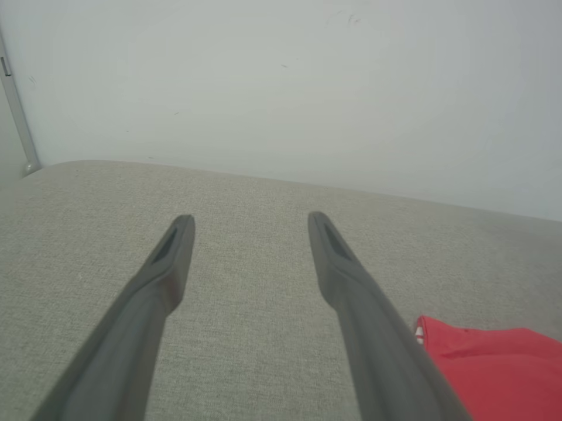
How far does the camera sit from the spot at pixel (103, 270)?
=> Approximately 26.3cm.
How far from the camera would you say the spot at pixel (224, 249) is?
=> Approximately 31.2cm.
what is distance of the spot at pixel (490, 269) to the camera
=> Approximately 35.3cm.
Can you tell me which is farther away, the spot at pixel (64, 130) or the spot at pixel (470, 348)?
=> The spot at pixel (64, 130).
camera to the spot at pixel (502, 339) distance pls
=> Approximately 24.8cm.
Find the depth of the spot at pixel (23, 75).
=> Approximately 54.9cm.
